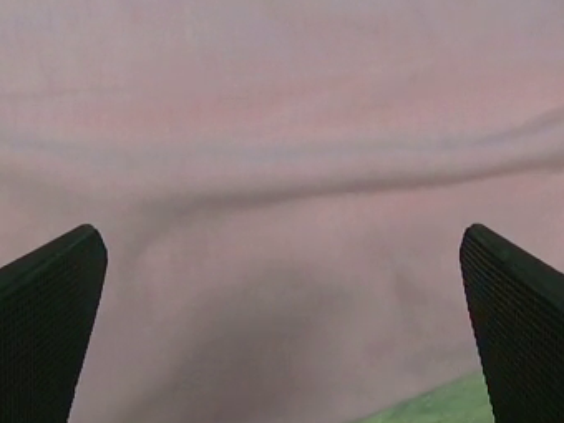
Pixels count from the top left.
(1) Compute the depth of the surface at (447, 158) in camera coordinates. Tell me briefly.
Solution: That's 9.3in.
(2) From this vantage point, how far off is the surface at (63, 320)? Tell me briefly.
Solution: The camera is 5.1in from the surface at (63, 320).
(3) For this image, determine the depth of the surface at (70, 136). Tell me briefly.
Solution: It's about 8.4in away.
